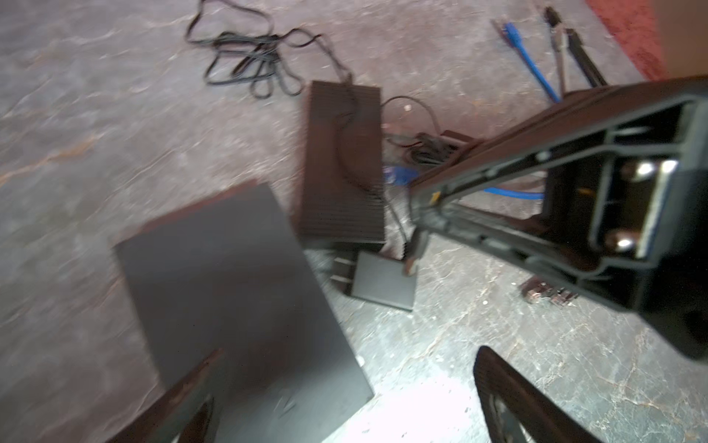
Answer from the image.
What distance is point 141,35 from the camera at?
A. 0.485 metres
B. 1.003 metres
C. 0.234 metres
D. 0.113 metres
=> C. 0.234 metres
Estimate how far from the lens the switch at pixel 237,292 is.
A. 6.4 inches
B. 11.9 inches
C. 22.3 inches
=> A. 6.4 inches
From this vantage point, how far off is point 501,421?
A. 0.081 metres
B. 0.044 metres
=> A. 0.081 metres
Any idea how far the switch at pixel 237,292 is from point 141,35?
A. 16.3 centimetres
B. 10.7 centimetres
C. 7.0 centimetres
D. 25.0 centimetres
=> D. 25.0 centimetres
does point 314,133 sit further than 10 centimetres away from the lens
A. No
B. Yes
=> B. Yes
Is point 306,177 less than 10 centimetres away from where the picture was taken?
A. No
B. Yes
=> A. No
